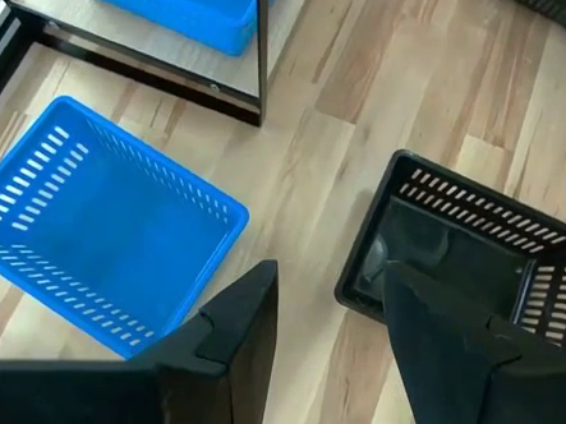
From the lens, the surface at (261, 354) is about 3.1 in away.
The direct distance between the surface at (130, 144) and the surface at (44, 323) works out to 5.8 in.
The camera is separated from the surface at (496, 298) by 12.4 in.
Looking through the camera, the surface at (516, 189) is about 13.3 in away.
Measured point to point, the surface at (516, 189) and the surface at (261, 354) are 13.0 in apart.
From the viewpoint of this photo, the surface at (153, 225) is 12.6 in away.
